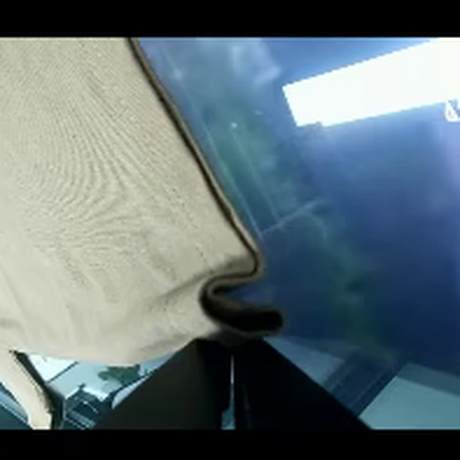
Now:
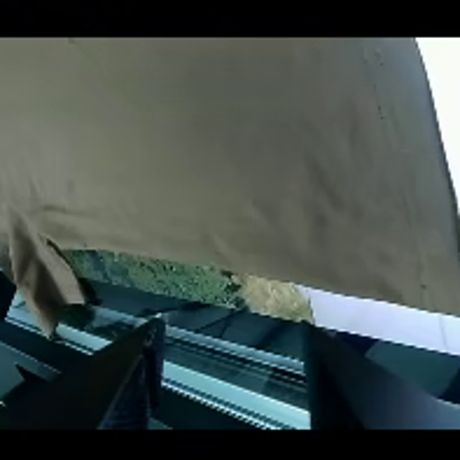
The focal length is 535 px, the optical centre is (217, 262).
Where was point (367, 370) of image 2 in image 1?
on the gripper
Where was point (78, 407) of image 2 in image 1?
on the gripper
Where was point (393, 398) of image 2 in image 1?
on the gripper
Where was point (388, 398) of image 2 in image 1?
on the gripper
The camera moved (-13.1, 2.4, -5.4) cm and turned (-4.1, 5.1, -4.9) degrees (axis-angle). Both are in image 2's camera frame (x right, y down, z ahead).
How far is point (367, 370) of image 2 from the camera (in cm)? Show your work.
Match in image 1: it moves with the camera, so can't triangulate
Depth ≈ 12.6 cm
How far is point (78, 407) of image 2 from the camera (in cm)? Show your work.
Match in image 1: it moves with the camera, so can't triangulate
Depth ≈ 10.6 cm
